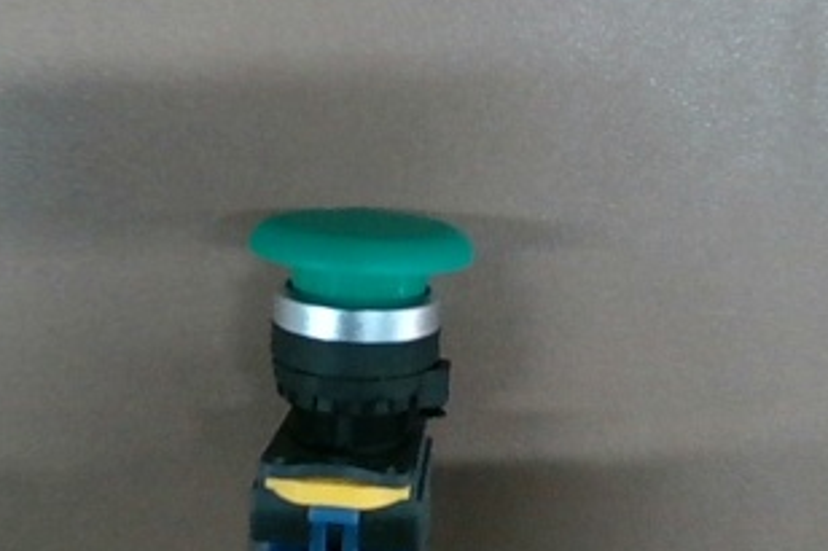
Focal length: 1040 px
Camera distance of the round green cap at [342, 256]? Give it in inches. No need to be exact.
about 7 inches
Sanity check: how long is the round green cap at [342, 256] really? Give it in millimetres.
about 36 millimetres
